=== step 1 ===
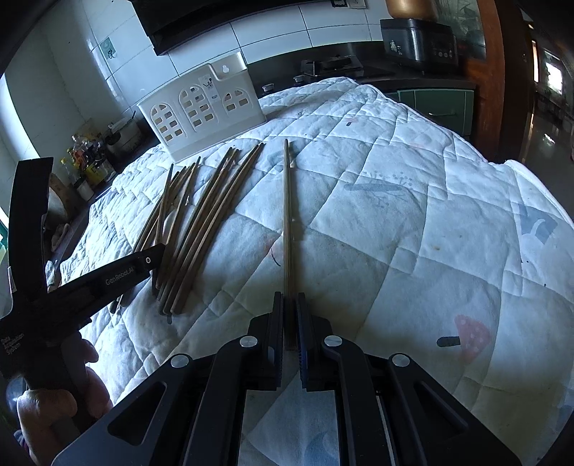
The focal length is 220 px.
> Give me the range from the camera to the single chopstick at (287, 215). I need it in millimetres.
Around 174 millimeters.
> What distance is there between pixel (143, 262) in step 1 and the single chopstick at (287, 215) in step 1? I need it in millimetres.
Somewhere around 117 millimeters.
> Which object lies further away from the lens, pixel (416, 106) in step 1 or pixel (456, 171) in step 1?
Pixel (416, 106) in step 1 sits farther back.
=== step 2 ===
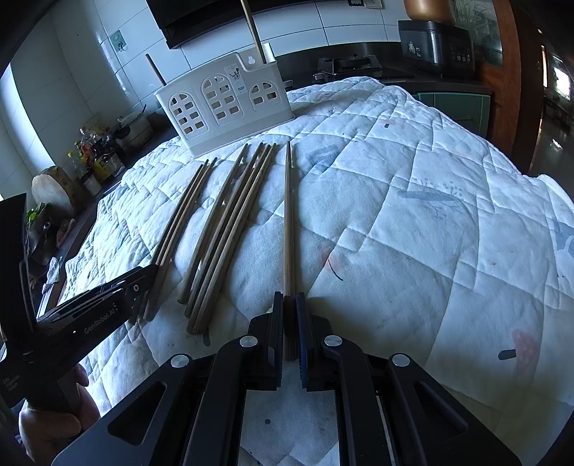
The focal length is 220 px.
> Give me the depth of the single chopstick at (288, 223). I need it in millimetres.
Depth: 167 millimeters.
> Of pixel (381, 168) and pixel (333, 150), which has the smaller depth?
That would be pixel (381, 168).
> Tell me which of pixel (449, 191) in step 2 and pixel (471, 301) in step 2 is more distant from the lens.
Pixel (449, 191) in step 2, I'd say.
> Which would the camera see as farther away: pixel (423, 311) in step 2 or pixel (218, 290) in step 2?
That's pixel (218, 290) in step 2.
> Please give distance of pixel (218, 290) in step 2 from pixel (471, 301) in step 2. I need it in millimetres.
About 166 millimeters apart.
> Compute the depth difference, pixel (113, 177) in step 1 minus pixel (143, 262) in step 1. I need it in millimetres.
Roughly 552 millimeters farther from the camera.
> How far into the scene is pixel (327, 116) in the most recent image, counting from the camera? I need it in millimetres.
That's 299 millimeters.
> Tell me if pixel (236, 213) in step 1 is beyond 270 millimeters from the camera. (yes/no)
No
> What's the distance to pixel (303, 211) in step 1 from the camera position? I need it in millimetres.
Somewhere near 176 millimeters.
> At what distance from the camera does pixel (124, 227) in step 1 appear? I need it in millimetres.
Around 275 millimeters.
